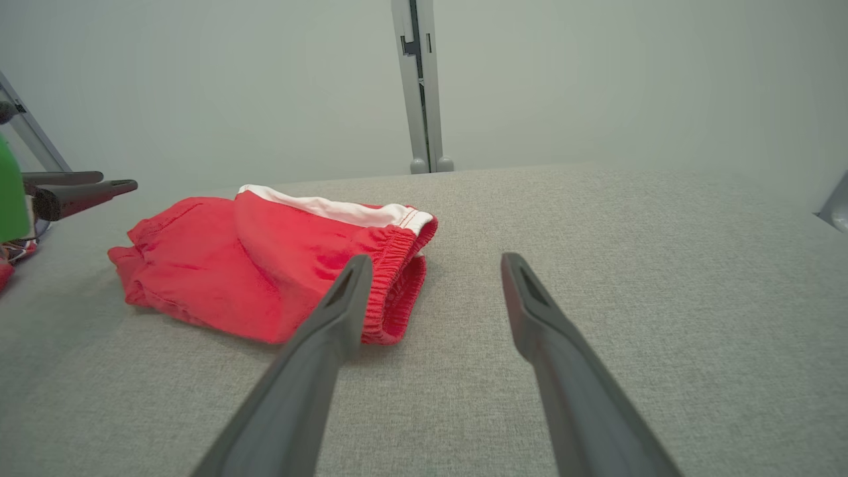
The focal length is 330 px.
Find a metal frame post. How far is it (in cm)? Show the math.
Location: (419, 87)
Edge pixels: (403, 88), (438, 83)
Size in pixels = √((438 - 403)² + (88 - 83)²) = 35 px
Real size ≈ 7.8 cm
Depth = focal length × real size / size in pixels = 330 × 7.8 / 35 = 73.5 cm
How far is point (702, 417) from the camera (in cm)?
17.3
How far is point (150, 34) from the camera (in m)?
0.679
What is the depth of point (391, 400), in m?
0.197
